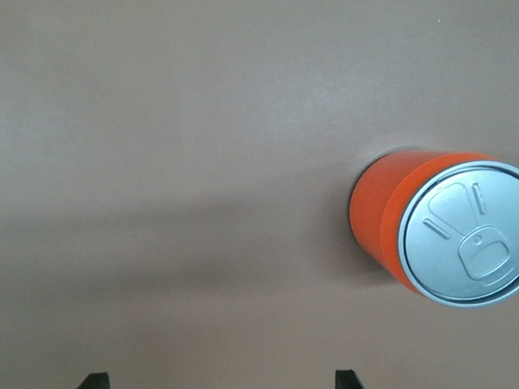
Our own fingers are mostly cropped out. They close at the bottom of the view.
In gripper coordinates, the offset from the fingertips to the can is 24.1 centimeters right, 4.6 centimeters up and 25.3 centimeters forward.
